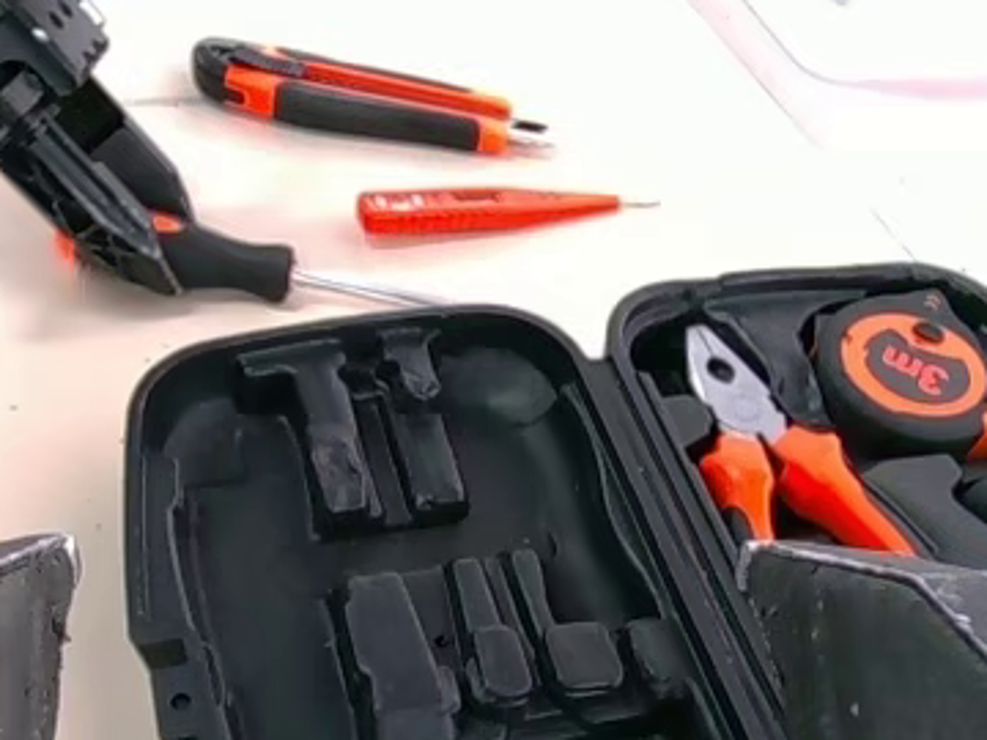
How much length does the orange-and-black utility knife at (x=283, y=86) have?
153 mm
Where along the depth axis is the black moulded-plastic tool case, counting from the camera?
283 mm
What's the depth of the orange-and-black utility knife at (x=283, y=86) in this frame?
448 mm
How much distance lies between the orange-and-black utility knife at (x=283, y=86) and the black moulded-plastic tool case at (x=453, y=642), point to point?
275 mm
